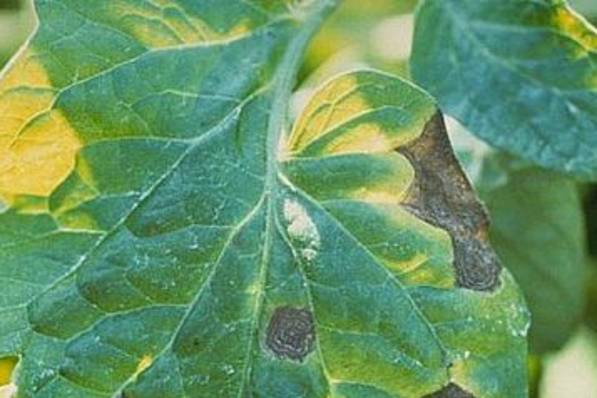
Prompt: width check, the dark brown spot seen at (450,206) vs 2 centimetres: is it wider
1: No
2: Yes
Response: 1

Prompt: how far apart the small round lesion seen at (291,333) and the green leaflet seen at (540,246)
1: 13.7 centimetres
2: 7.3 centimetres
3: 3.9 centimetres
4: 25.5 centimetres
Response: 2

